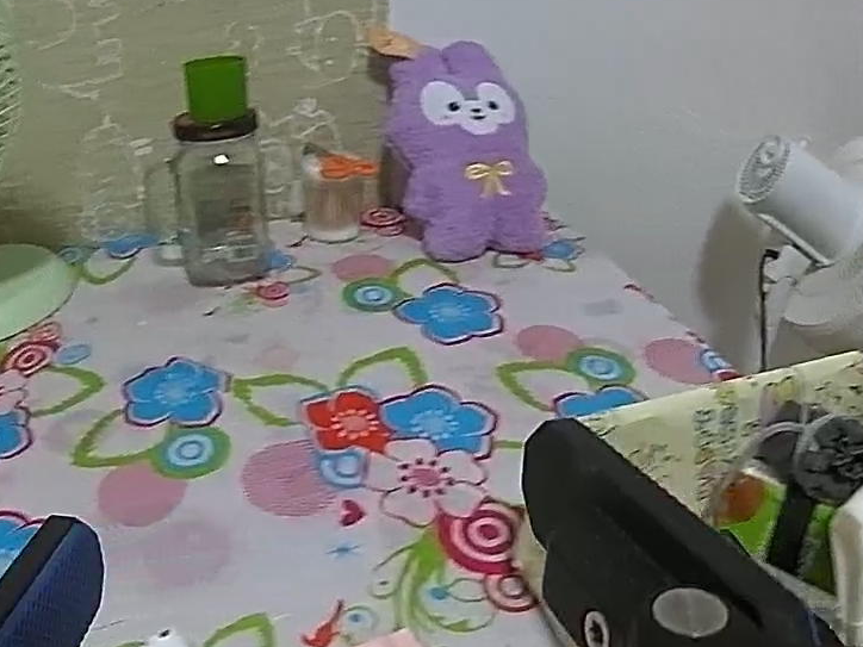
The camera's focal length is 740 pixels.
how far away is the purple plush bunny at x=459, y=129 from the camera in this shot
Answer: Approximately 65.5 cm.
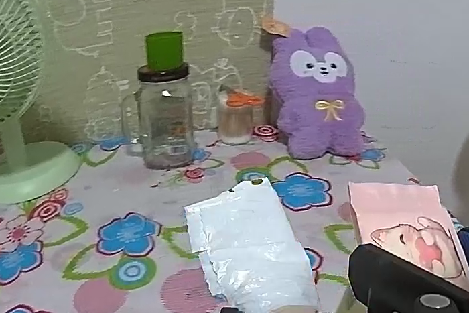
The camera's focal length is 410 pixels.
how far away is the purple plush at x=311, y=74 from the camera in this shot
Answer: Approximately 59.9 cm.
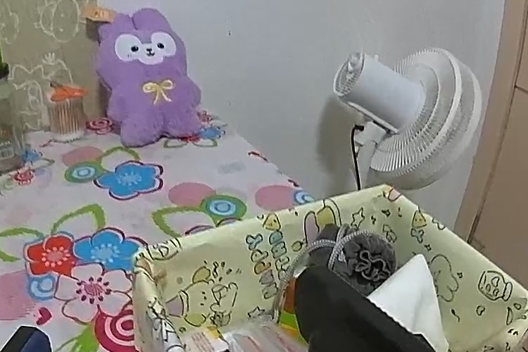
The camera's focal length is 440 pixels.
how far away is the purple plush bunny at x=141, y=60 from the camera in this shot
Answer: Approximately 59.0 cm.
